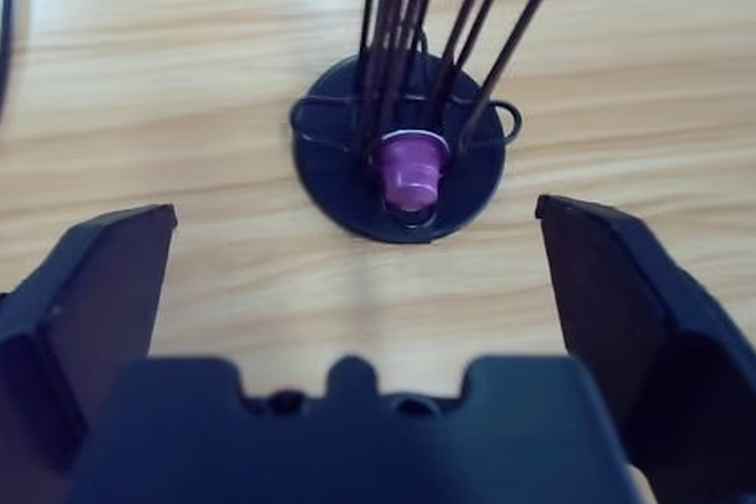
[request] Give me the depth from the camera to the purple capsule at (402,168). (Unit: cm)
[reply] About 23.6 cm
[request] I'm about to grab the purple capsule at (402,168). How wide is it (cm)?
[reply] About 2.7 cm
